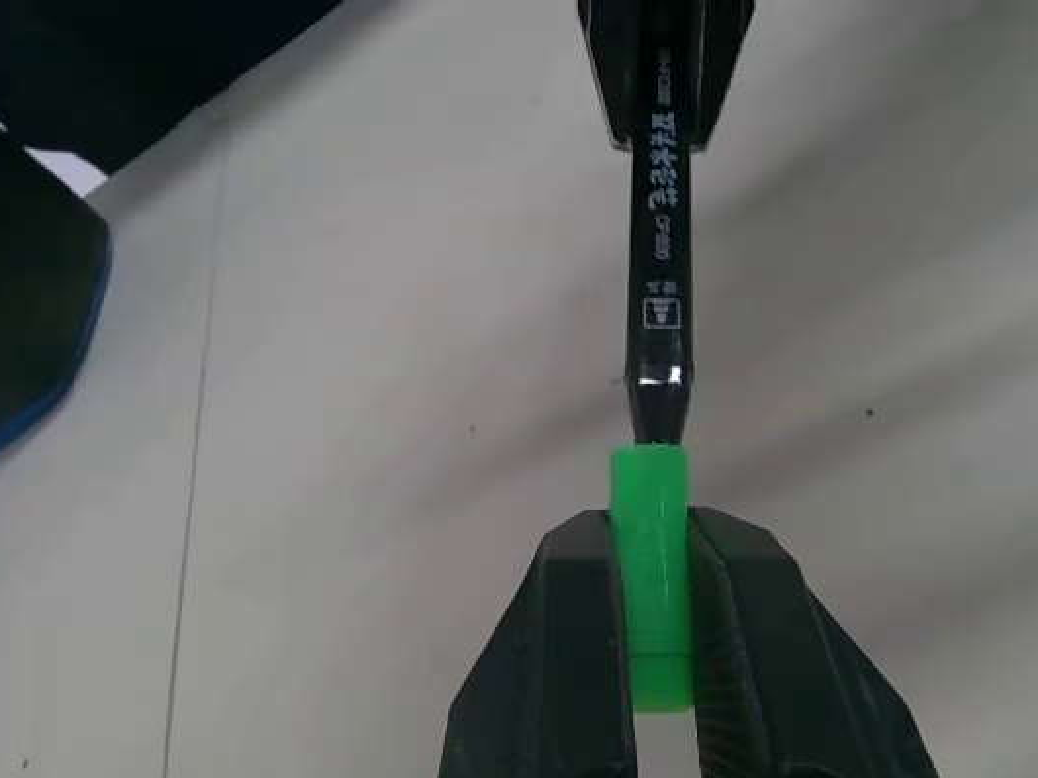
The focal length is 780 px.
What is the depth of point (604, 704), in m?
0.063
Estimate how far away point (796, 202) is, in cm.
21.4
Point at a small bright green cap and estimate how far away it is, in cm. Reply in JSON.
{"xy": [653, 579], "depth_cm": 9.0}
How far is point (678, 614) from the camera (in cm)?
8.9
